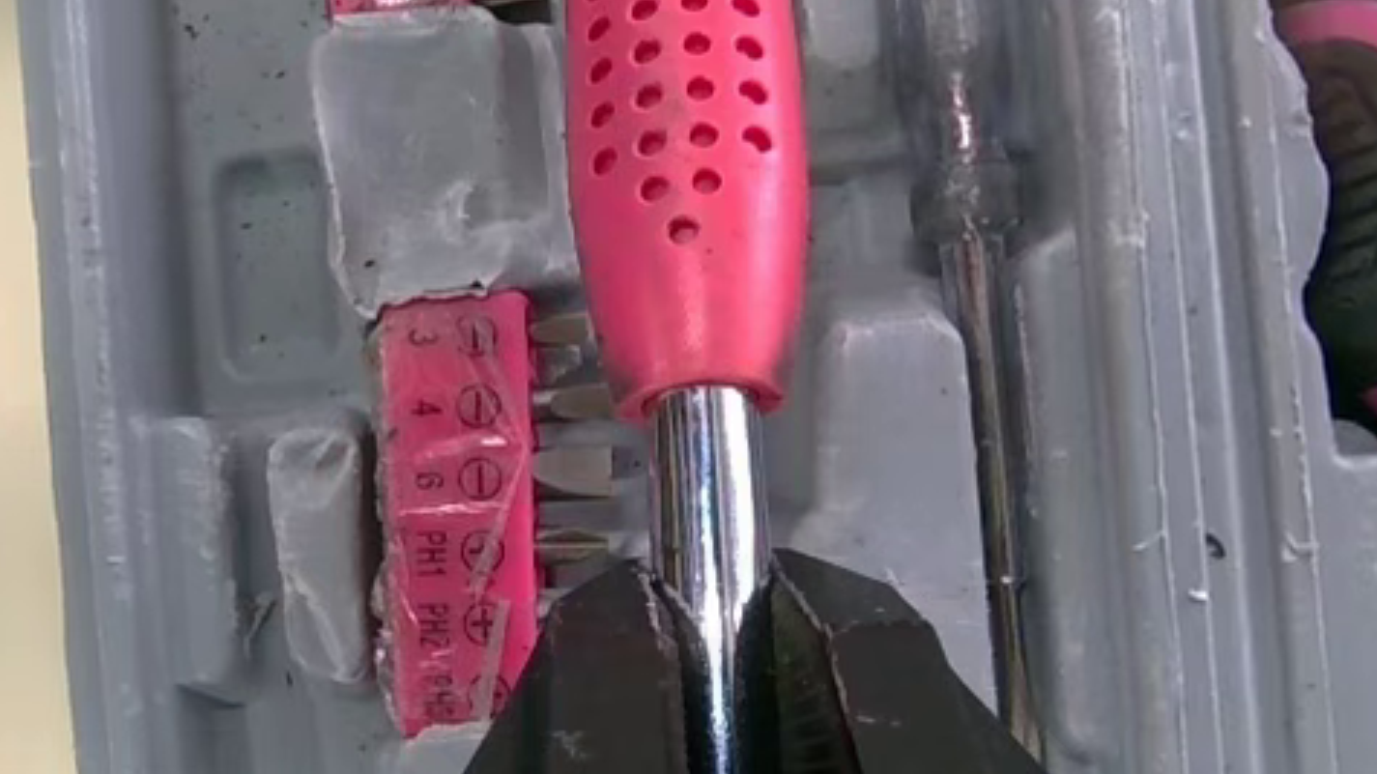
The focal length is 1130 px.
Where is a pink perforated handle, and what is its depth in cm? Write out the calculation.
Position in the image: (688, 152)
Edge pixels: (568, 109), (800, 105)
Size in pixels = sqrt((800 - 568)^2 + (109 - 105)^2) = 232 px
Real size: about 2.2 cm
Distance from the camera = focal length * real size / size in pixels = 1130 * 2.2 / 232 = 10.7 cm
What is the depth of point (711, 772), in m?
0.086
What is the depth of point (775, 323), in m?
0.100
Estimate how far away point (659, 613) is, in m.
0.087
